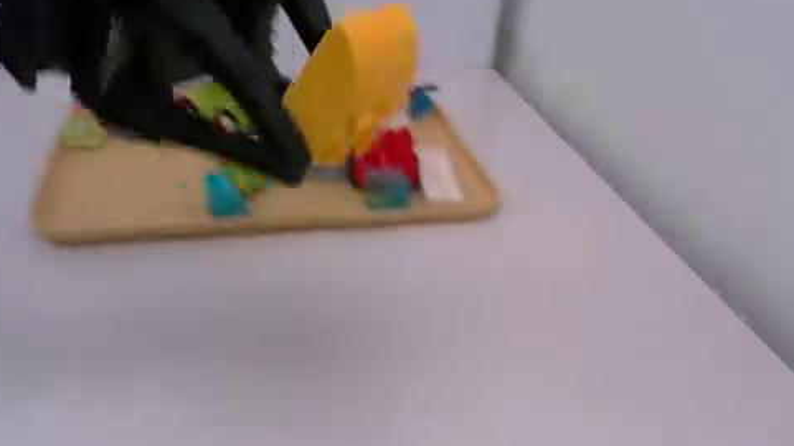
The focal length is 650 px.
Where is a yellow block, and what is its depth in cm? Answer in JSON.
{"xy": [355, 78], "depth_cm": 19.3}
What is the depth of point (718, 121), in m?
0.531
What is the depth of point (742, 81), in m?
0.503
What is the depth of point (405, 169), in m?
0.563
